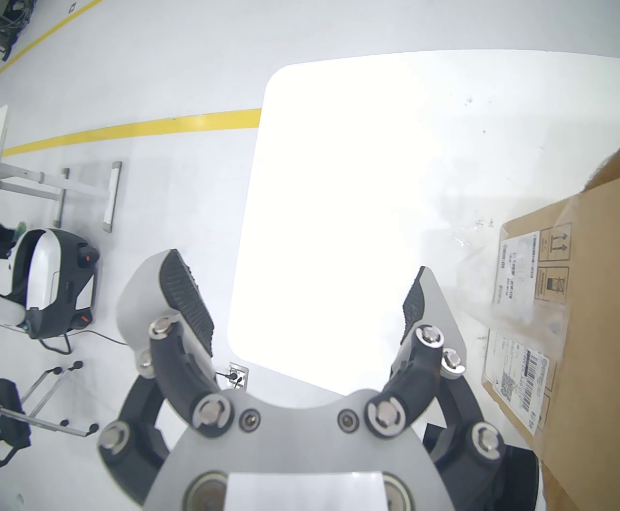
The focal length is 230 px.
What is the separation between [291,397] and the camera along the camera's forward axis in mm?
1037

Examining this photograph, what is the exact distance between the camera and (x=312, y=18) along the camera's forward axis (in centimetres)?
111.7

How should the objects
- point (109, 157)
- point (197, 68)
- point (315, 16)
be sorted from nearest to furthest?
point (315, 16) → point (197, 68) → point (109, 157)

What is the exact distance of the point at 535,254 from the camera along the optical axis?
229 mm

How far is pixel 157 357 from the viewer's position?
73 millimetres

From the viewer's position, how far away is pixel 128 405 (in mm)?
74

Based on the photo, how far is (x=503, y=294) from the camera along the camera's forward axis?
28.8 cm

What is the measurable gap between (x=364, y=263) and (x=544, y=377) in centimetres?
24.6

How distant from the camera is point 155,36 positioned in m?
1.480

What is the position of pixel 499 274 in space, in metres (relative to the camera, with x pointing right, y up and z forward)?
(0.274, -0.022, 0.309)

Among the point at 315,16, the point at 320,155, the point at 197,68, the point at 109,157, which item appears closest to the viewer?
the point at 320,155

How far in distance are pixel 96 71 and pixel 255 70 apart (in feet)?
5.131

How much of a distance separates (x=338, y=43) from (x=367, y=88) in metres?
1.016

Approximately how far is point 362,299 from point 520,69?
0.431 metres

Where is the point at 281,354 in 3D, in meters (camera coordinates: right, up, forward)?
(-0.038, -0.178, 0.425)

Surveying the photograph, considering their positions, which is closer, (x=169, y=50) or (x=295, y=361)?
(x=295, y=361)

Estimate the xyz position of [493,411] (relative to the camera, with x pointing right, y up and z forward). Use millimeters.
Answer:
(282, -226, 317)

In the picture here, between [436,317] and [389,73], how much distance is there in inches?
17.88

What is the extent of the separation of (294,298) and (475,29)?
1383mm

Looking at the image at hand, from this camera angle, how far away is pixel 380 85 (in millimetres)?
382

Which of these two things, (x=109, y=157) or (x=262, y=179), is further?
(x=109, y=157)

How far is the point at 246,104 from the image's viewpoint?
1.213 meters

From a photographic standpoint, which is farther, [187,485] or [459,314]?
[459,314]
